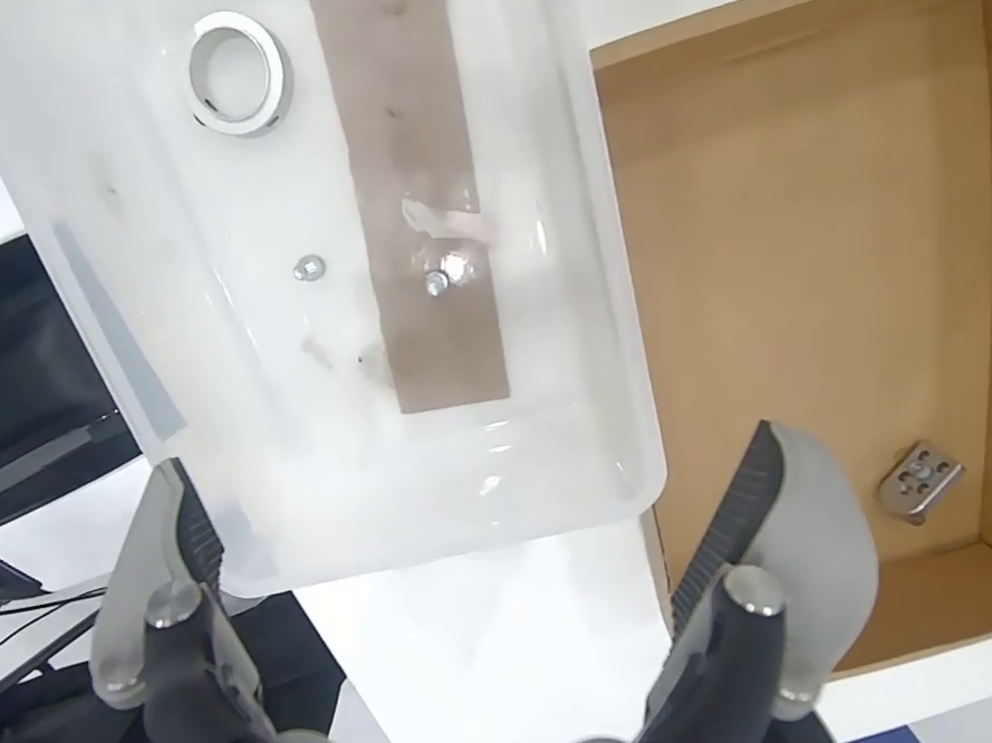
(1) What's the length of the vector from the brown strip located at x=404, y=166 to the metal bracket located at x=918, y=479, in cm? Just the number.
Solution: 32.0
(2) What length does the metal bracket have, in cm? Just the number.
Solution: 4.2
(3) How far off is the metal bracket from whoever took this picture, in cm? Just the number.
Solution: 29.0
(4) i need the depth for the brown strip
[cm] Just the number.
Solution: 25.3
